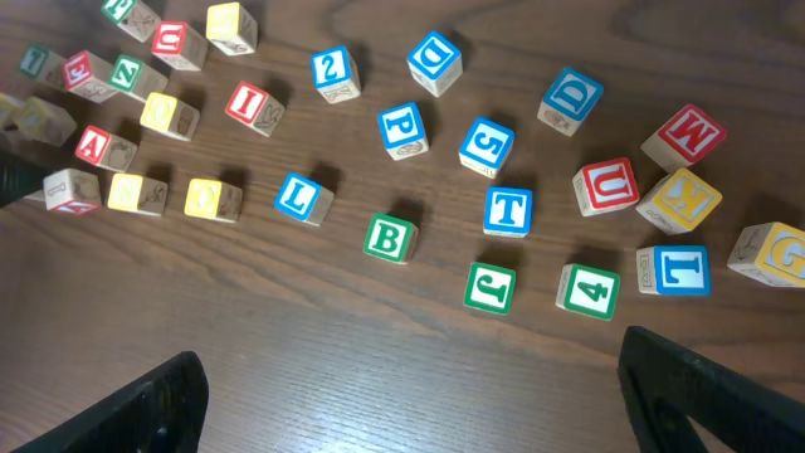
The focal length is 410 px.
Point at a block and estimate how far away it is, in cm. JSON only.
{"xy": [683, 199], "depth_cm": 25.5}
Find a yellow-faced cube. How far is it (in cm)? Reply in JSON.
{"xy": [214, 196], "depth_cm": 32.2}
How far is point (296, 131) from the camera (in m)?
0.349
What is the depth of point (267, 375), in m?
0.327
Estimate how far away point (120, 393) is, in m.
0.073
